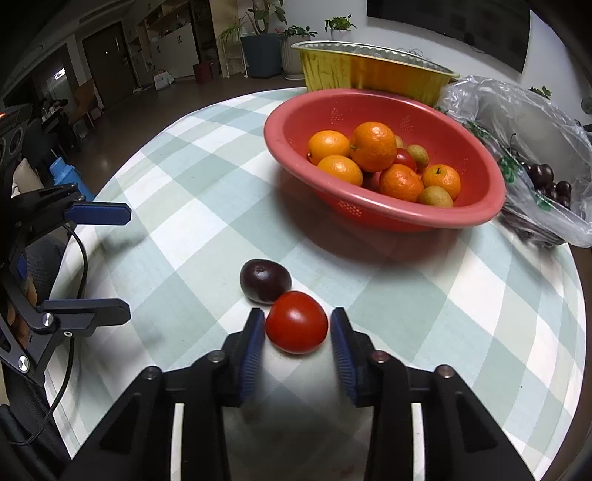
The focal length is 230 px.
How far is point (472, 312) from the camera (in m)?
0.12
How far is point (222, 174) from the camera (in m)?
0.20
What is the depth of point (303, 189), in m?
0.19
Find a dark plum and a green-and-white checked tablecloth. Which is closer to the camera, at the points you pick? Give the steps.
Dark plum: at (264, 280), depth ~ 12.0 cm
Green-and-white checked tablecloth: at (192, 207), depth ~ 18.3 cm
Compare the depths: 12.0 < 18.3
Closer to the camera: dark plum
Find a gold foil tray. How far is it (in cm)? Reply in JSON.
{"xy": [370, 78], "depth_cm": 18.1}
